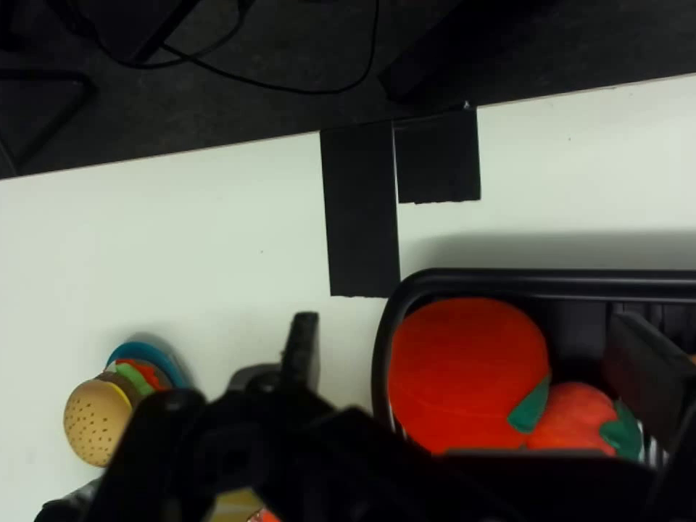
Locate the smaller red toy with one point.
column 573, row 415

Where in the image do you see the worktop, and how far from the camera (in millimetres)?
column 218, row 254, 388mm

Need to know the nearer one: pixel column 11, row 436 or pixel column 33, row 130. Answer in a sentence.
The closer one is pixel column 11, row 436.

